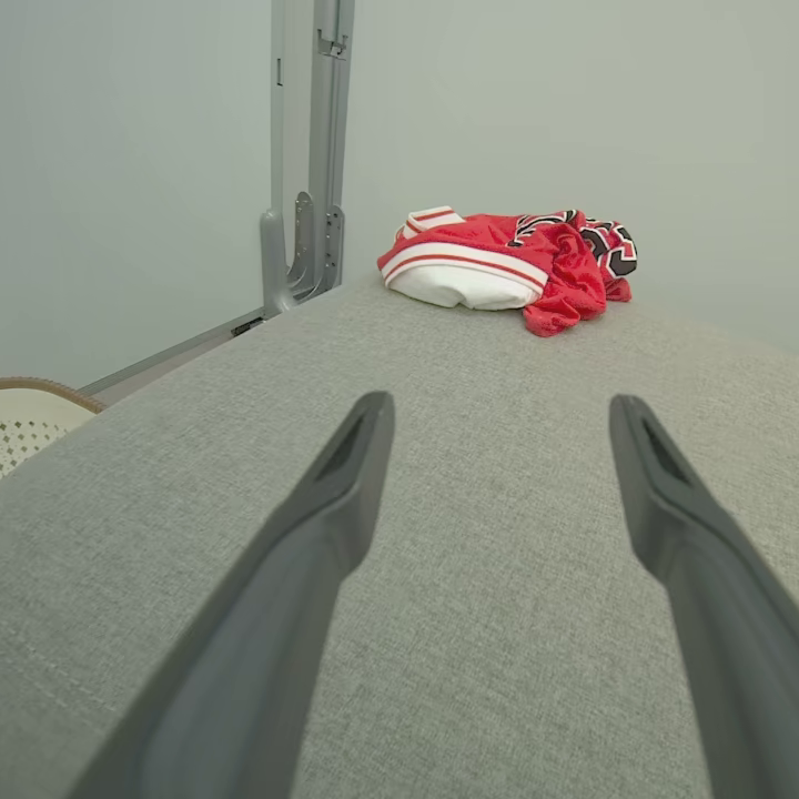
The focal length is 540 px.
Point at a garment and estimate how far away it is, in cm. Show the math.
Pixel: (546, 264)
Edge pixels: (378, 268), (626, 274)
Span in the image = √((626 − 378)² + (274 − 268)²) = 248 px
Real span ≈ 21.9 cm
Distance from the camera = focal length × real span / span in the image = 540 × 21.9 / 248 = 47.7 cm
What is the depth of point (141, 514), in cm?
23.5
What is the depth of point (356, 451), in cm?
8.6
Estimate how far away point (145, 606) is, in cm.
20.6
